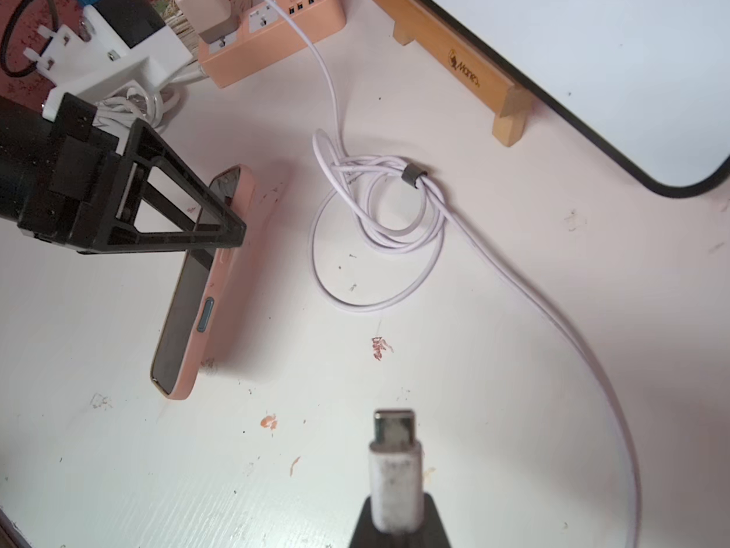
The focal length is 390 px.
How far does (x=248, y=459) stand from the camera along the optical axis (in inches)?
10.73

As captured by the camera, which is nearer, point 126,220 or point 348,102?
point 126,220

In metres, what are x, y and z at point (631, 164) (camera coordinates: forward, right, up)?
(0.198, 0.140, 0.053)

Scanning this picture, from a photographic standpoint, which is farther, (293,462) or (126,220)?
(293,462)

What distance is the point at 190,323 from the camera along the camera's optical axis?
0.260 m

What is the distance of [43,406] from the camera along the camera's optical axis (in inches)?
14.36

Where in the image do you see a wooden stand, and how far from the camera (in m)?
(453, 53), 0.275 m

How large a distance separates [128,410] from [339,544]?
207 mm

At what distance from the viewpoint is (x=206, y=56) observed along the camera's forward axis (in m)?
0.440

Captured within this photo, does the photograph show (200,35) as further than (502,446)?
Yes

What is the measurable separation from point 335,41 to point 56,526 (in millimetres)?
469

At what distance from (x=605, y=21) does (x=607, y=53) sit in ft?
0.045

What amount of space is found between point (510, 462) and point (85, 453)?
12.94 inches

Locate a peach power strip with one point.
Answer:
(277, 29)

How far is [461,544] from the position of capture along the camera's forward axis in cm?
20.6

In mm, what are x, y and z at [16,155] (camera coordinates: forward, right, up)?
(210, -172, 54)

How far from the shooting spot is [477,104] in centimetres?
32.4

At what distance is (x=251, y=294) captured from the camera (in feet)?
1.083

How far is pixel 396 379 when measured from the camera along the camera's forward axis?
25.7 cm
